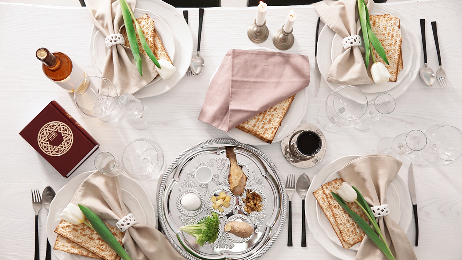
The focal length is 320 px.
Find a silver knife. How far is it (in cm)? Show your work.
Position in the image: (414, 199)
Edge pixels: (411, 163), (416, 245)
Apparent span = √((416 - 411)² + (245 - 163)²) = 82 px
Actual span ≈ 22.2 cm
Depth = focal length × actual span / apparent span = 320 × 22.2 / 82 = 86.6 cm
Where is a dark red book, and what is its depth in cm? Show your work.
Position in the image: (59, 139)
Edge pixels: (35, 117), (84, 160)
Apparent span = √((84 - 35)² + (160 - 117)²) = 65 px
Actual span ≈ 16.5 cm
Depth = focal length × actual span / apparent span = 320 × 16.5 / 65 = 81.2 cm
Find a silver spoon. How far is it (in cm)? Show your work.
Position in the image: (302, 194)
Edge pixels: (302, 173), (303, 246)
Apparent span = √((303 - 302)² + (246 - 173)²) = 73 px
Actual span ≈ 19.4 cm
Depth = focal length × actual span / apparent span = 320 × 19.4 / 73 = 85.0 cm
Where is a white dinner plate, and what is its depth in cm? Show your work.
Position in the image: (314, 203)
Edge pixels: (306, 214), (409, 197)
Apparent span = √((409 - 306)² + (214 - 197)²) = 104 px
Actual span ≈ 27.3 cm
Depth = focal length × actual span / apparent span = 320 × 27.3 / 104 = 84.0 cm
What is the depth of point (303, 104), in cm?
83.3
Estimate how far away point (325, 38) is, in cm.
87.2
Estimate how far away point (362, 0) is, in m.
0.84
